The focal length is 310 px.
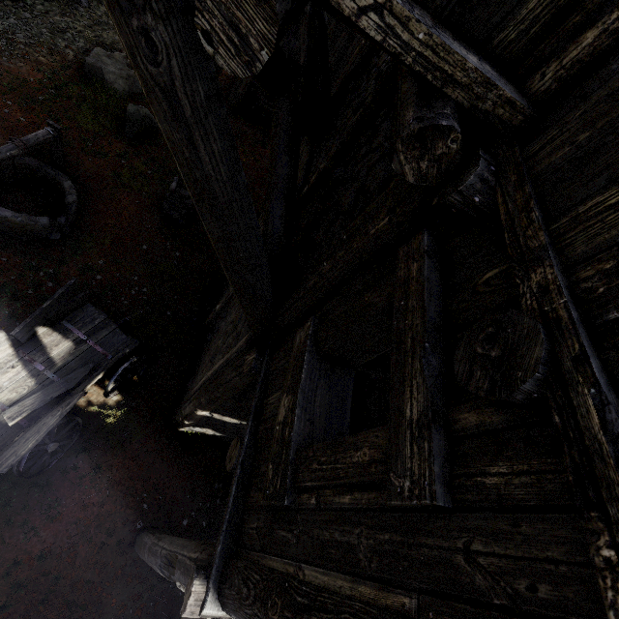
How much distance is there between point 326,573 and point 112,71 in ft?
46.2

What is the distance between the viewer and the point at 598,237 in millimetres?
1029

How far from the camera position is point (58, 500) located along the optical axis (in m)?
5.94

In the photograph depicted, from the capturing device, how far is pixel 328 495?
1.72m

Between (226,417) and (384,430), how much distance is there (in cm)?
504

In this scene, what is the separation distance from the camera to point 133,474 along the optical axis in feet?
21.9

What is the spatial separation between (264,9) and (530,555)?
1908 millimetres

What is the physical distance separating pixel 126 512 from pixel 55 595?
1.43m

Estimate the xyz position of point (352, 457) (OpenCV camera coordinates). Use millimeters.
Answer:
(224, 774, 1614)

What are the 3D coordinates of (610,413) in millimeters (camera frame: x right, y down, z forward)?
(763, 263, 784)

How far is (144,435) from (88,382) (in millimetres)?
1819

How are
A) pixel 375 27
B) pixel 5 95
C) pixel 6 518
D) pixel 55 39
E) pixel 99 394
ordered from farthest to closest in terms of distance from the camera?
pixel 55 39, pixel 5 95, pixel 99 394, pixel 6 518, pixel 375 27

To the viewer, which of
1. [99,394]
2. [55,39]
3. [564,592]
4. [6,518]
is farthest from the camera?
[55,39]

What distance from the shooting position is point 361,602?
1.27 metres

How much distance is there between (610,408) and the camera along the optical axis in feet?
2.58

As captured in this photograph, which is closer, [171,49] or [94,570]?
[171,49]

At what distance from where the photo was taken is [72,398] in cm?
562

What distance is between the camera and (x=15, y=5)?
32.1ft

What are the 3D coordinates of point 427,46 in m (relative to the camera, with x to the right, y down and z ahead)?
(0.48, -1.08, 1.27)

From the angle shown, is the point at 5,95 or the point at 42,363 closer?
the point at 42,363

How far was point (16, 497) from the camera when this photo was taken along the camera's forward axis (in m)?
5.71

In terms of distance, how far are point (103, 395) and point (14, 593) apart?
3.38 metres

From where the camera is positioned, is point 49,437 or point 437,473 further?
point 49,437
